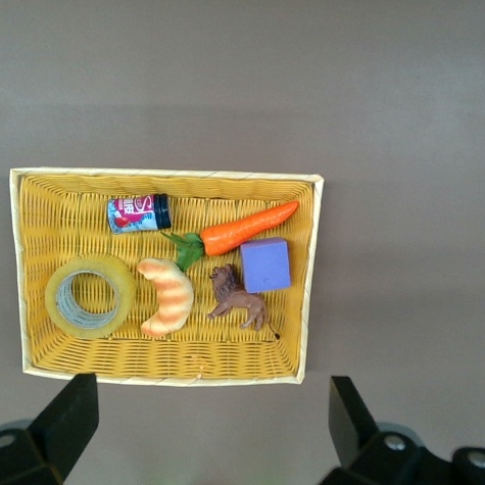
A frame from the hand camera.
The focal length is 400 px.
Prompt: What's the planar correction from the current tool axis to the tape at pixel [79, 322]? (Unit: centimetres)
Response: The gripper should go 21.3 cm left and 9.5 cm down.

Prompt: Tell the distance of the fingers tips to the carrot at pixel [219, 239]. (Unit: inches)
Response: 14.7 in, roughly.

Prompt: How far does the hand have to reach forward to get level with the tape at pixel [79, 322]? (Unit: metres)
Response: 0.373 m from the fingertips.

